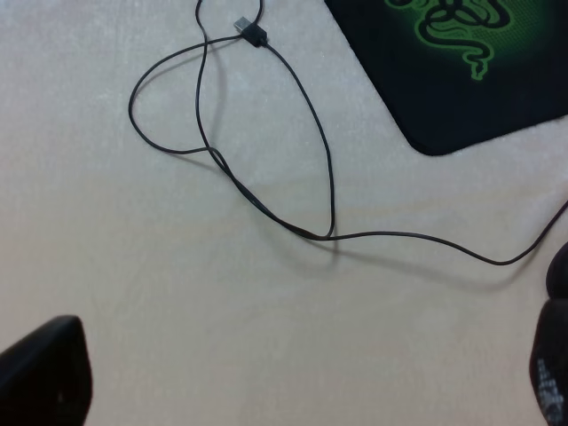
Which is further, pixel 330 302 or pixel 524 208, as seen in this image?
pixel 524 208

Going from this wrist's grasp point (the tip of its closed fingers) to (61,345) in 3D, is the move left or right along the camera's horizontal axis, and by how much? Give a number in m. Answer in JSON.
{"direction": "left", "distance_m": 0.049}

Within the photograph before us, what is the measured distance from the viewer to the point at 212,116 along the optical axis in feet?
1.403

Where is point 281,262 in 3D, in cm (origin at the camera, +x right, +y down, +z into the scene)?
(-0.5, 3.1, 36.5)

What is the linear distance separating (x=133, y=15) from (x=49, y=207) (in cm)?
20.2

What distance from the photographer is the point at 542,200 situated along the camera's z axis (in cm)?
39.1

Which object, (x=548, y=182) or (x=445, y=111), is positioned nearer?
(x=548, y=182)

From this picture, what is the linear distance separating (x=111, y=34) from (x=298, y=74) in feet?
0.553

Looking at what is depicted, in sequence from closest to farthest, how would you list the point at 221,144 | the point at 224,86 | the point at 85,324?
the point at 85,324, the point at 221,144, the point at 224,86

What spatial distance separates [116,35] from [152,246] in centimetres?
21.3

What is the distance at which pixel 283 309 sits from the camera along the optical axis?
1.143 feet

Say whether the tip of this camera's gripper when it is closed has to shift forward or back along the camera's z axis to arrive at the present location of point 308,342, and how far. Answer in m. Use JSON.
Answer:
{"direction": "forward", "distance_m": 0.214}

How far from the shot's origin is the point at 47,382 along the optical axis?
0.104 meters

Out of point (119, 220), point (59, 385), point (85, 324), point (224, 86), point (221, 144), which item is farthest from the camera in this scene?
point (224, 86)

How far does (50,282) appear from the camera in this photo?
1.171ft

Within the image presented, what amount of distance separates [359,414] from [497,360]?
0.092 metres

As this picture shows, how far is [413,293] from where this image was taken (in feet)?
1.163

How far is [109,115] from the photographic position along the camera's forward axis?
42.7 centimetres

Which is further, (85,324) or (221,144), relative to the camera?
(221,144)

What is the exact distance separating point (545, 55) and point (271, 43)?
0.767 ft

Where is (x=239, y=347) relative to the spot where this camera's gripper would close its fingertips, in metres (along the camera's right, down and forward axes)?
(-0.034, 0.052, 0.212)

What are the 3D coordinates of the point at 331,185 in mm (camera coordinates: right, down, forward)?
(32, -23, 395)

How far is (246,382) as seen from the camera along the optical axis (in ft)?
1.069

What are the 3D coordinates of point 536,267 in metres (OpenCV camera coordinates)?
(0.166, 0.034, 0.365)

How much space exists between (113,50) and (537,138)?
354mm

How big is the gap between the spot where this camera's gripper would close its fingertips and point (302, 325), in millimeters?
223

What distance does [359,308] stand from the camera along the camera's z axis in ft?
1.145
